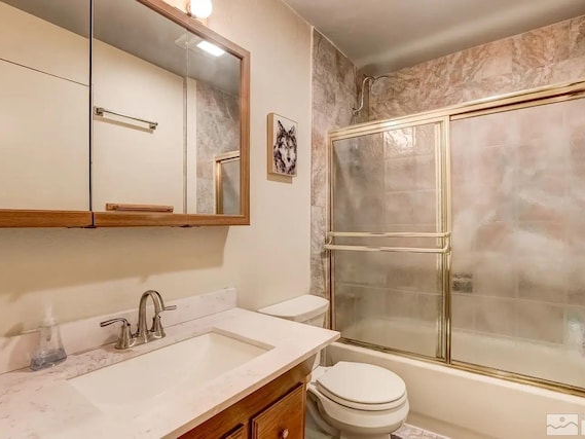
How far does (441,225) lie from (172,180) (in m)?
1.45

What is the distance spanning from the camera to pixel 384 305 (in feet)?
6.49

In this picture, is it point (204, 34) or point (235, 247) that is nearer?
point (204, 34)

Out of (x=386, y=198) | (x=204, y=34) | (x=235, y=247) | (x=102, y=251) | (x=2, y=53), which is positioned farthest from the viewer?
(x=386, y=198)

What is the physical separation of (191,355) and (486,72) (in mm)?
2566

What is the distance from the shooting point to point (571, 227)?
4.57 ft

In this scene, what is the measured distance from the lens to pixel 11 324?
2.84 feet

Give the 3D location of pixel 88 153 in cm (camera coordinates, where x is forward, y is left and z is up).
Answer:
(96, 62, 20)

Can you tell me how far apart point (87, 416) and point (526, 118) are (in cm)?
203

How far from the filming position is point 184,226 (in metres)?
1.24

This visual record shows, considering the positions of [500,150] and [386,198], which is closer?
[500,150]

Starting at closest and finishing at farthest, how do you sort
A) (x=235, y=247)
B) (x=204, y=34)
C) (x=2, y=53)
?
1. (x=2, y=53)
2. (x=204, y=34)
3. (x=235, y=247)

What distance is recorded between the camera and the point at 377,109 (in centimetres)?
266

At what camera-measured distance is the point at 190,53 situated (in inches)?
48.8

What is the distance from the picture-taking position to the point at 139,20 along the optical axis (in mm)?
1084

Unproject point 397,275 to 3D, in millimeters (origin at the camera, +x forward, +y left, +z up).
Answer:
(1907, -668, -352)

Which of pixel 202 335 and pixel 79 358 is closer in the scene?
pixel 79 358

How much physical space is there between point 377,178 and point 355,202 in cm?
22

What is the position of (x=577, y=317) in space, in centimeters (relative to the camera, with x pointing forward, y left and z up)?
(139, -135, -46)

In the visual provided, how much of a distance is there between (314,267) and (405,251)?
59 cm

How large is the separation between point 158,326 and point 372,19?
208 centimetres

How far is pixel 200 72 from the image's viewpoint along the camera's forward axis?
1.28 metres

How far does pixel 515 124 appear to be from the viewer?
5.01 feet
